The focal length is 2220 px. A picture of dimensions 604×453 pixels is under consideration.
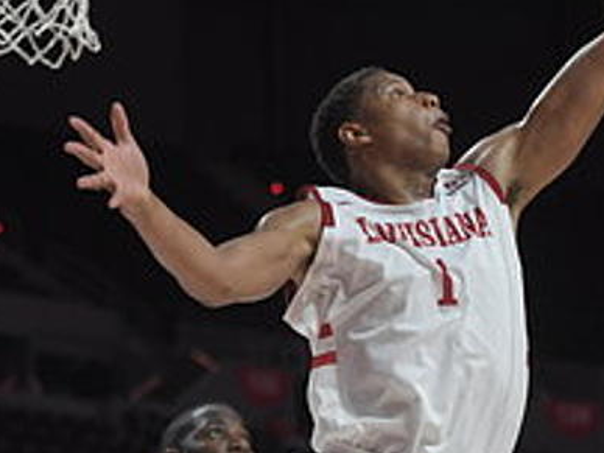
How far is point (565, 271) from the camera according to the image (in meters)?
22.8

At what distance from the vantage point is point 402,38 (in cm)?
2197

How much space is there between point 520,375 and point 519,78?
17.7 metres

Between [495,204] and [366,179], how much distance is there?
0.27 meters

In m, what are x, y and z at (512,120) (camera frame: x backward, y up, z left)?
(-21.54, 1.03, -2.05)

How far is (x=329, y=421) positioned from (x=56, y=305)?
1680 centimetres

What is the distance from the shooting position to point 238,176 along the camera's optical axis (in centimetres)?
2203

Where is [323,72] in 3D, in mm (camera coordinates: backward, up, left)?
(-21844, 1519, -207)

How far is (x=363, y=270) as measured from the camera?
4.27 m

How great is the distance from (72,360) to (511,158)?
1656 centimetres

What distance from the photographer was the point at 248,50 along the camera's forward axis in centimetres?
2188

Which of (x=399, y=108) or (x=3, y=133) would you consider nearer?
(x=399, y=108)

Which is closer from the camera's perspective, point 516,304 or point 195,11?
point 516,304

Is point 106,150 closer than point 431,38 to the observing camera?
Yes

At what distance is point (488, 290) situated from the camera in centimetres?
430

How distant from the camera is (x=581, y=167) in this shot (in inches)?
871

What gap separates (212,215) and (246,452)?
15289 millimetres

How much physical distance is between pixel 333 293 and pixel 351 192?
0.89ft

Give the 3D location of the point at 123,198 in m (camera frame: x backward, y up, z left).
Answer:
(-3.88, 0.05, 0.31)

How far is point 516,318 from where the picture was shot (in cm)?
436

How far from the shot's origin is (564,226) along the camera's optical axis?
2314 cm
